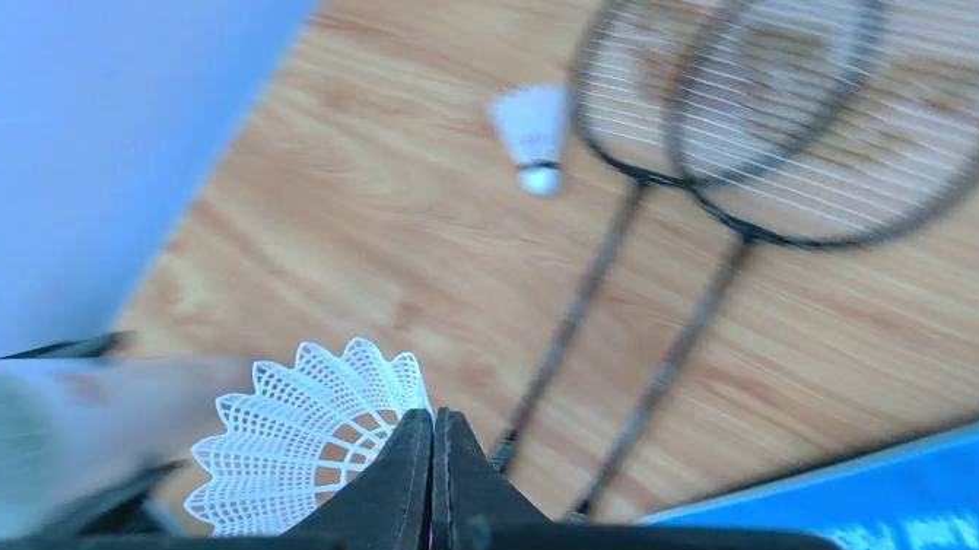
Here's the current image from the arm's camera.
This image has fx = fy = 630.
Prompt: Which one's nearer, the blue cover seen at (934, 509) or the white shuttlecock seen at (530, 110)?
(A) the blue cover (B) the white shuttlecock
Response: A

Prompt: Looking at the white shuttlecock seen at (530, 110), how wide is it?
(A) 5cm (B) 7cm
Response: A

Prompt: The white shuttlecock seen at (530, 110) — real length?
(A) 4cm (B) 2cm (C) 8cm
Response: C

